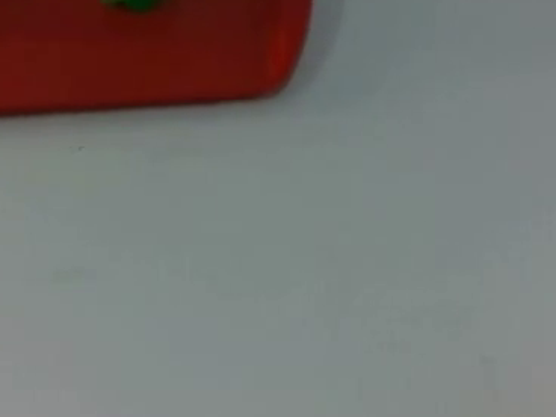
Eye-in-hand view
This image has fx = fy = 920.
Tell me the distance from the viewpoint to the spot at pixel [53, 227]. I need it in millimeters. 526mm.
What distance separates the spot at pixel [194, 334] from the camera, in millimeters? 475mm.
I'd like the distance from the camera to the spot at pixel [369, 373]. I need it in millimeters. 458mm.
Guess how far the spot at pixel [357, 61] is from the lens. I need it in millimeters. 626mm.
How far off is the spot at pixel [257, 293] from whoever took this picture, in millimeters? 493mm.
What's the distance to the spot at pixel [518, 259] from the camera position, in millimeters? 508mm.
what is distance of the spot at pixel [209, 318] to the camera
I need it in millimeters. 482mm.
